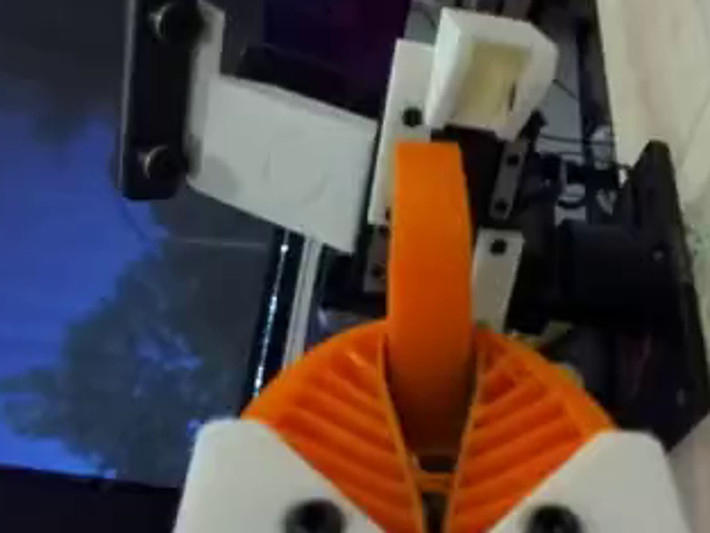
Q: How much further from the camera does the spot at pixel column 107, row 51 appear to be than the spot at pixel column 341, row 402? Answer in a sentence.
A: The gap is 9.8 ft.
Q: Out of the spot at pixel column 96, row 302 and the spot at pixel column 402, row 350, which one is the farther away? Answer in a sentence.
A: The spot at pixel column 96, row 302 is the more distant one.
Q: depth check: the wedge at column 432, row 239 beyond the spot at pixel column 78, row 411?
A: No
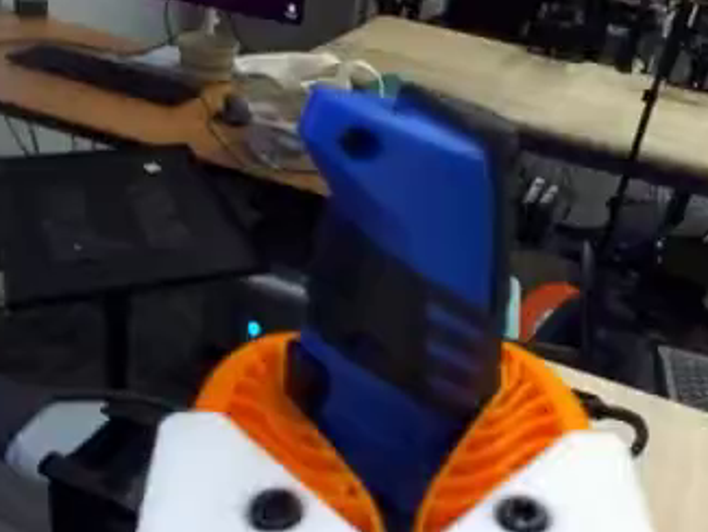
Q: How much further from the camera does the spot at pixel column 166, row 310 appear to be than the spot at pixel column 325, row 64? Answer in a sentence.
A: The gap is 2.4 ft.
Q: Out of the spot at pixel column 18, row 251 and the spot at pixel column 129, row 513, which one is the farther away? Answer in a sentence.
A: The spot at pixel column 18, row 251 is the more distant one.
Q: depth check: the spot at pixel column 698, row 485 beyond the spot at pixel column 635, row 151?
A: No
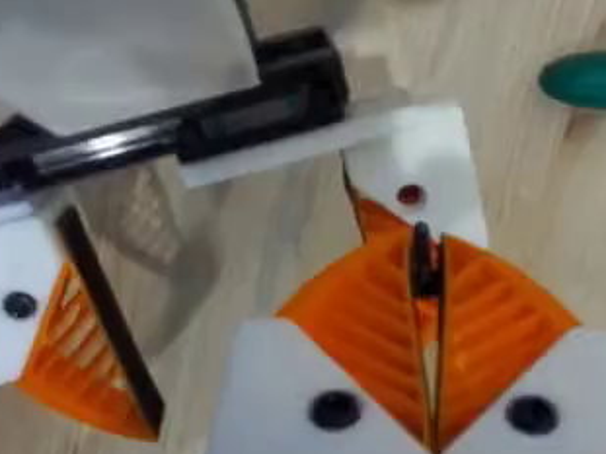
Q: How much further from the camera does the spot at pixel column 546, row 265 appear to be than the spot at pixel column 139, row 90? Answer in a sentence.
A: The gap is 0.8 ft.
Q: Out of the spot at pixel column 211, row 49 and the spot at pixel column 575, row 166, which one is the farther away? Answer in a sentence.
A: The spot at pixel column 575, row 166 is the more distant one.
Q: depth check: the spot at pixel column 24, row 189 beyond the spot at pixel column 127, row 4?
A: Yes
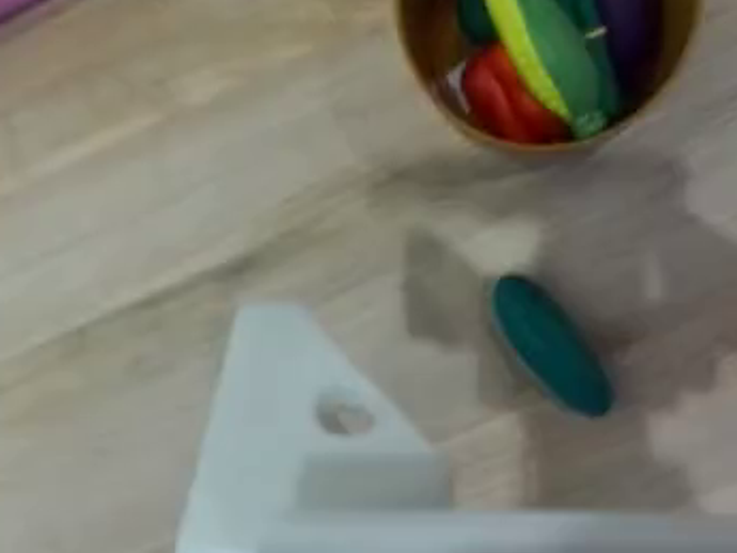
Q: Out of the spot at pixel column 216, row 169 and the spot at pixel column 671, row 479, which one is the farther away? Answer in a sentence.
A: The spot at pixel column 216, row 169 is the more distant one.
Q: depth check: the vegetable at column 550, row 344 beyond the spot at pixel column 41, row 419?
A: No
